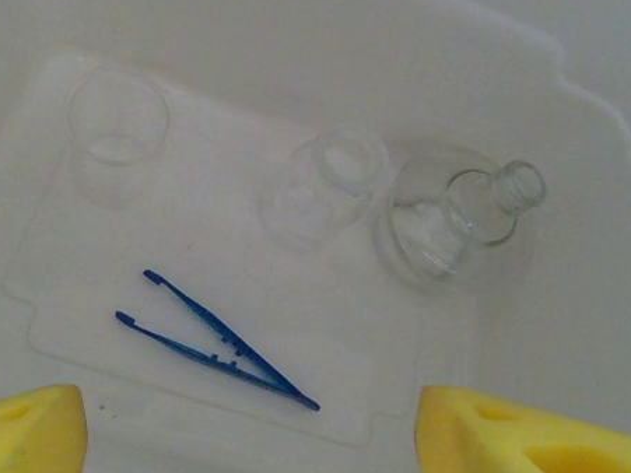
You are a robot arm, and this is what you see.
Which vertical edge of the frame is the closest one to the white tub at pixel (591, 55), left or right? Answer: Right.
If the photo were flipped vertically, which side would the tipped flask at pixel (458, 223) be on, right or left? Answer: Right.
